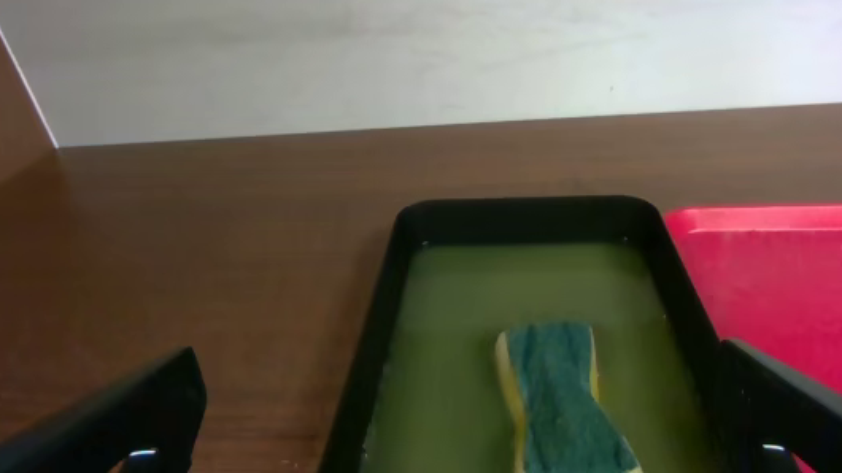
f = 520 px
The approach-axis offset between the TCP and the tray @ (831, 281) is 212mm.
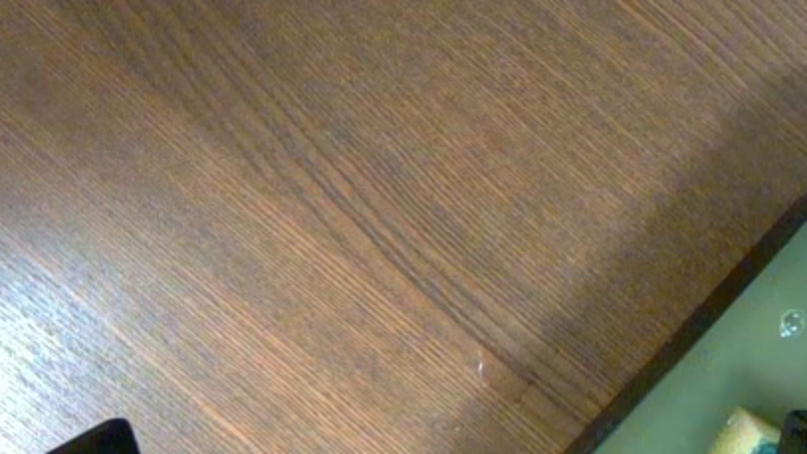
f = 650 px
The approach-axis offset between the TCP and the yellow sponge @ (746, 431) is 150mm.
